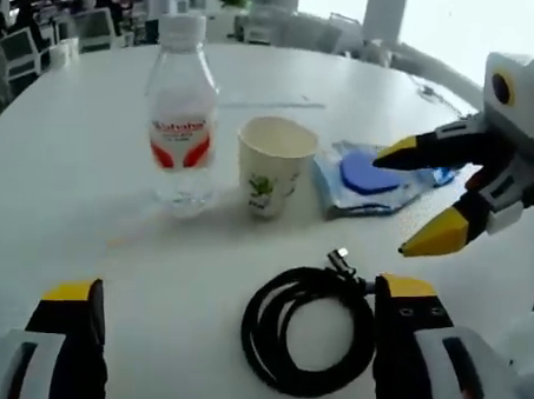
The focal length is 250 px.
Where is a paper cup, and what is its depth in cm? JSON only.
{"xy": [277, 166], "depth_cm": 19.6}
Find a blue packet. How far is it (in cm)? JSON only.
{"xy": [371, 177], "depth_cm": 29.5}
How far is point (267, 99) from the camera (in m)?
0.478
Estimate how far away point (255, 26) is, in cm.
260.3
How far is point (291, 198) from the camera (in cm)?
27.1
